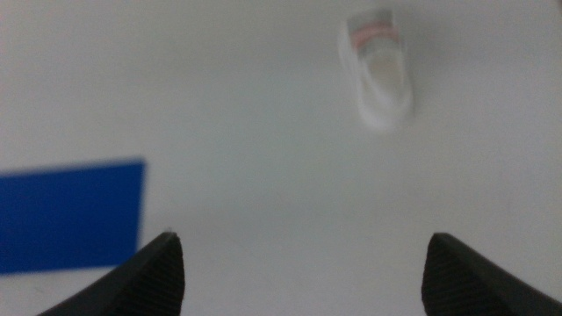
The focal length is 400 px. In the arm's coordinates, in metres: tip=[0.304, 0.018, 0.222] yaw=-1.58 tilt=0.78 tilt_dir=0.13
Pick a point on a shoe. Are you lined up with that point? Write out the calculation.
Shoe: pixel (378, 75)
Going straight down, the gripper lands at: (326, 310)
Offset right in the image ~ 0.053 m
Offset up in the image ~ 0.184 m
Image right, in the arm's axes = (cos(yaw), sin(yaw)) = (cos(-1.58), sin(-1.58)) = (-0.009, -1.000)
Image up, in the arm's axes = (-sin(yaw), cos(yaw)) = (1.000, -0.009)
Move = offset right * image right + offset up * image up = 0.053 * (-0.009, -1.000) + 0.184 * (1.000, -0.009) = (0.184, -0.055) m
Goal = tip + move = (0.304, 0.018) + (0.184, -0.055) = (0.488, -0.037) m
Distance to move = sqrt(0.184**2 + (-0.055)**2) = 0.192 m
Lined up (within 0.02 m)? 0.192 >= 0.02, so no
